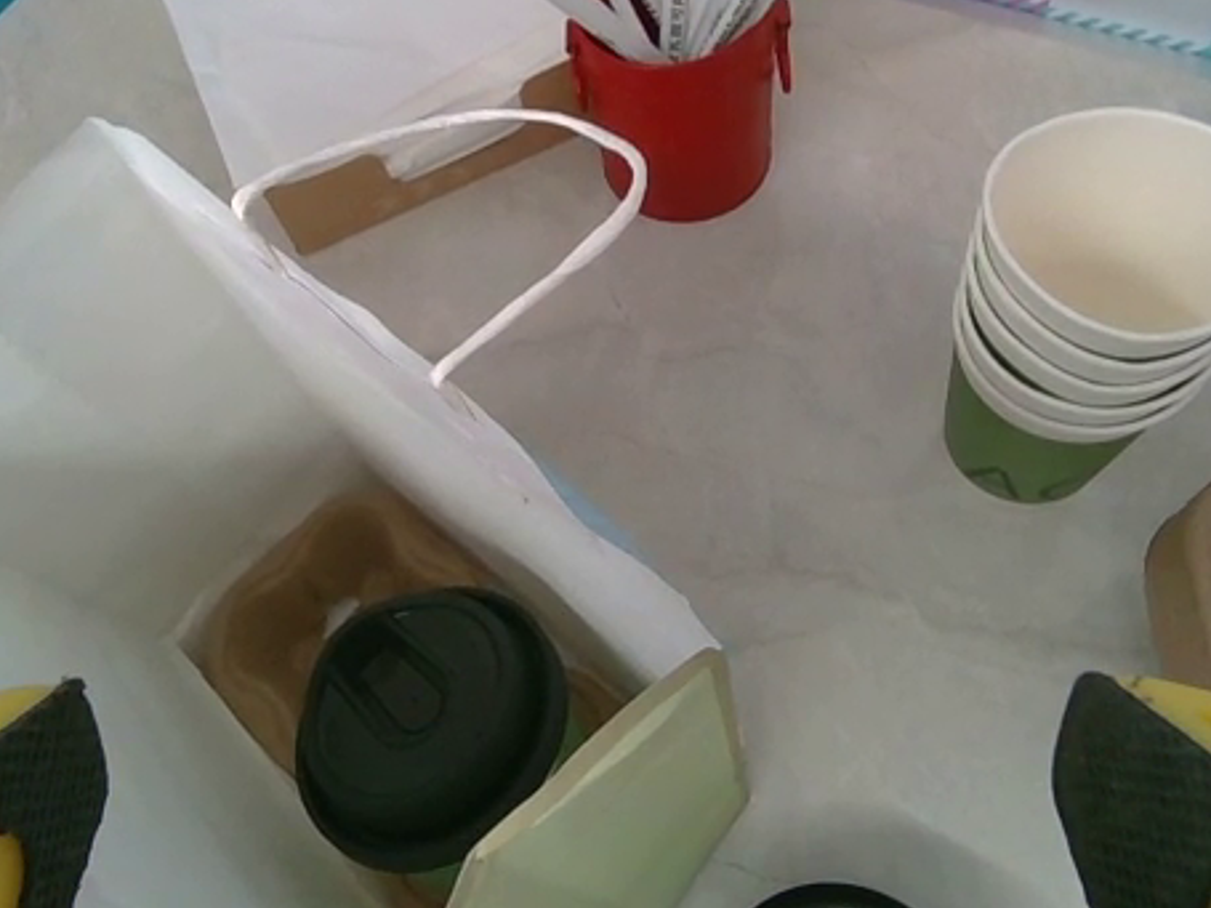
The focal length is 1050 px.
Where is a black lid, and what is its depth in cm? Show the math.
Position in the image: (432, 722)
Opposite edges: (316, 822), (534, 619)
Size in the image = √((534 - 316)² + (822 - 619)²) = 298 px
Physical size ≈ 8.7 cm
Depth = focal length · physical size / size in the image = 1050 · 8.7 / 298 = 30.7 cm
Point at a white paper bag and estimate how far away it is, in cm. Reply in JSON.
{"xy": [30, 472], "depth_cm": 31.6}
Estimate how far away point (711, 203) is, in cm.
54.3
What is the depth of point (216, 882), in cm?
28.2
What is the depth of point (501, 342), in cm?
53.5
